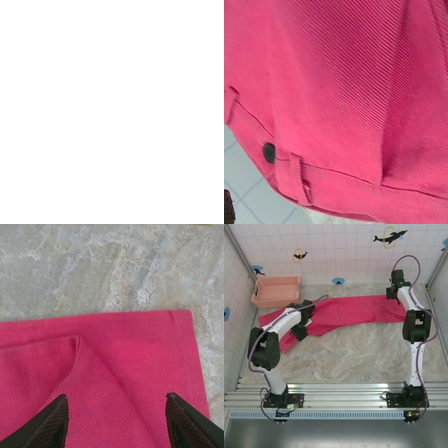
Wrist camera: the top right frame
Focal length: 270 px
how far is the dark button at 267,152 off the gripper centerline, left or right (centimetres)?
left 8.9
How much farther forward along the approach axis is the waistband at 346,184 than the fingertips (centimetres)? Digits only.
8.3
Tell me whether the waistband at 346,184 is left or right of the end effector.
left
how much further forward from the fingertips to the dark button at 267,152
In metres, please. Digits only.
0.142
